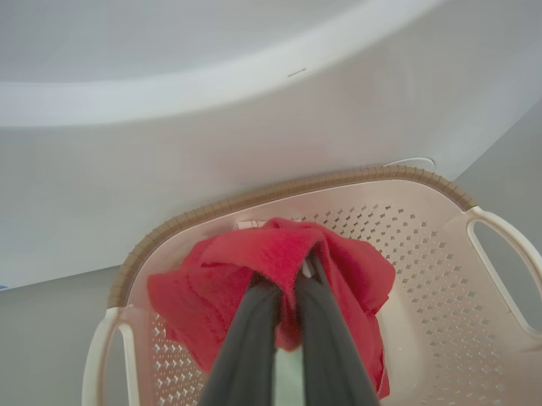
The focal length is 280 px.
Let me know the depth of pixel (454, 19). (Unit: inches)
roughly 5.0 in
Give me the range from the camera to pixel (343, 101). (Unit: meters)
roughly 0.165 m
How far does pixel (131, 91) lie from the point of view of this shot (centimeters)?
roughly 14.4 cm
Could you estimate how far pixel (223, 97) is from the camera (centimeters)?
roughly 15.7 cm
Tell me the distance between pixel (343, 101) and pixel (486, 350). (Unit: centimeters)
roughly 21.6 cm
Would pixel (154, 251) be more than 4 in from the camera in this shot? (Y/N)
Y
